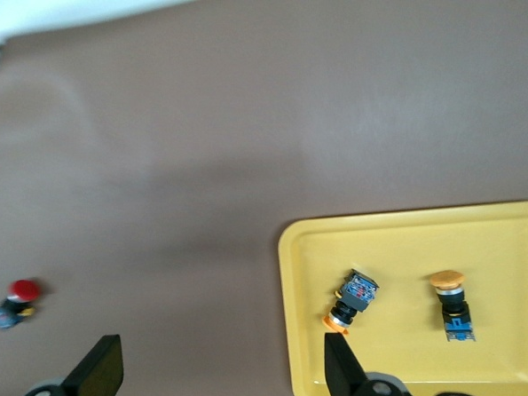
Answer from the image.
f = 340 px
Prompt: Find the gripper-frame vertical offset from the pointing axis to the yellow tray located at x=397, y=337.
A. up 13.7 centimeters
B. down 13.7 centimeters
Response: B.

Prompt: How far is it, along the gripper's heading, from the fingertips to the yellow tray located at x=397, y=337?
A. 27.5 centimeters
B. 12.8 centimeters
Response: A.

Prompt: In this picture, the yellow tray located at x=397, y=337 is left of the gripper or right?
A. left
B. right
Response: B.

